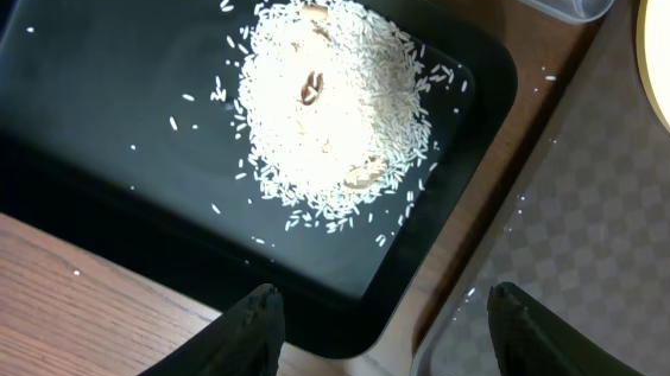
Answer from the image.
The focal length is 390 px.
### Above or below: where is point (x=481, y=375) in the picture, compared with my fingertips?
below

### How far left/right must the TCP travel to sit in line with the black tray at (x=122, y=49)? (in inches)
left 5.7 in

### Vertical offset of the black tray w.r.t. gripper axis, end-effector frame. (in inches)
up 1.5 in

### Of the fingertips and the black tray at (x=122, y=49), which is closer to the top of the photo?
the black tray at (x=122, y=49)

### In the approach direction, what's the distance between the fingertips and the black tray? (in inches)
5.9 in

